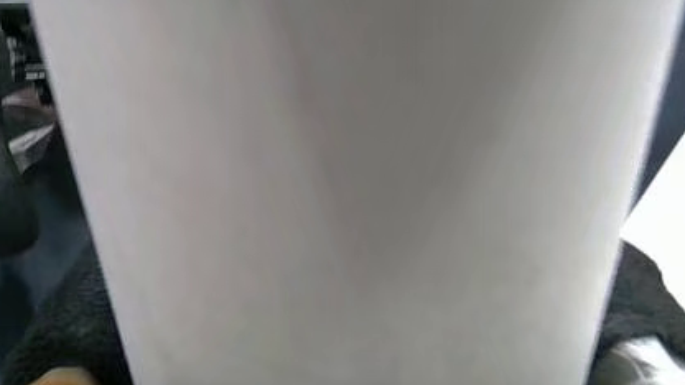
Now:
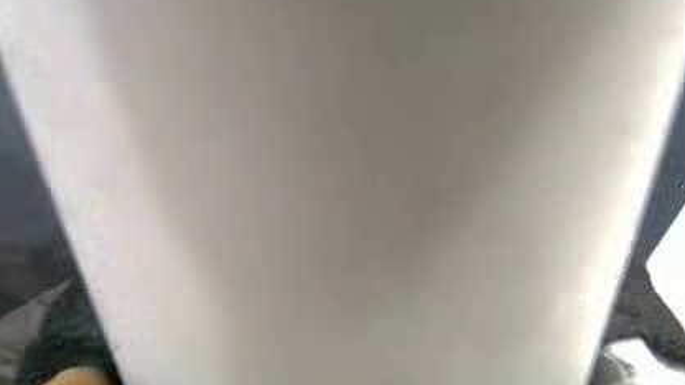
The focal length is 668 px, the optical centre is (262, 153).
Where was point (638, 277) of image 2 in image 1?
on the gripper
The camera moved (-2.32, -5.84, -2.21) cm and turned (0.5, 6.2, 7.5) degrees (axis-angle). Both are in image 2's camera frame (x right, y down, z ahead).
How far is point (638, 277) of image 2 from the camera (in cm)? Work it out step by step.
Match in image 1: it moves with the camera, so can't triangulate
Depth ≈ 8.6 cm
